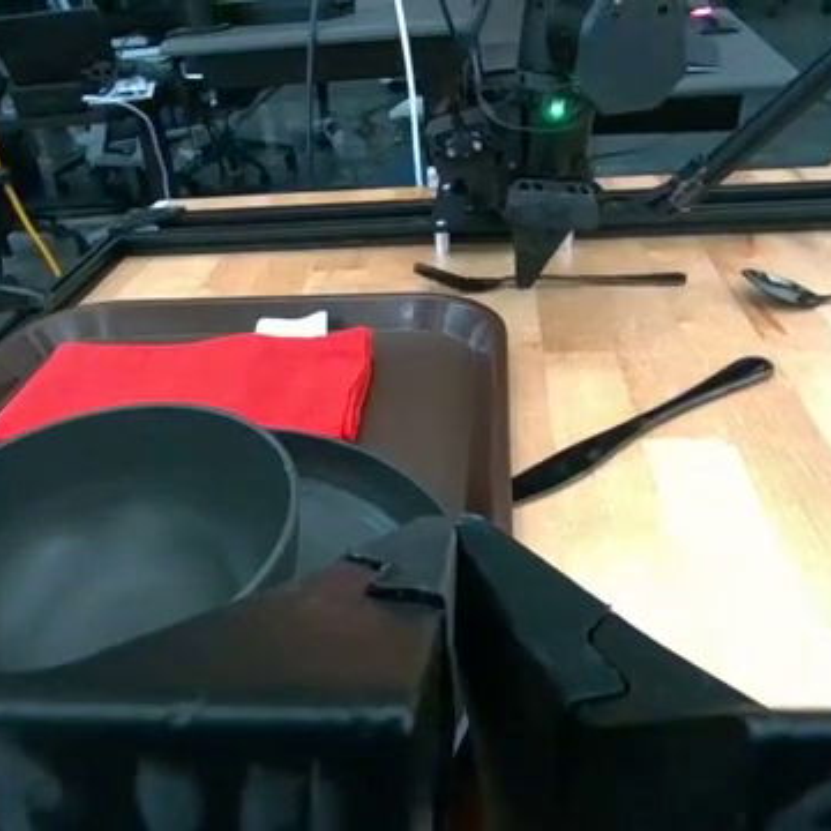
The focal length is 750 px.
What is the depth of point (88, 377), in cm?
49.6
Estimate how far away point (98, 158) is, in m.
2.88
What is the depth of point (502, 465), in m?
0.37
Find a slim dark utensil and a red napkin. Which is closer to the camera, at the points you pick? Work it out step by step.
Slim dark utensil: at (575, 460), depth ≈ 39.6 cm
Red napkin: at (289, 382), depth ≈ 46.5 cm
Comparison: 39.6 < 46.5
Closer to the camera: slim dark utensil
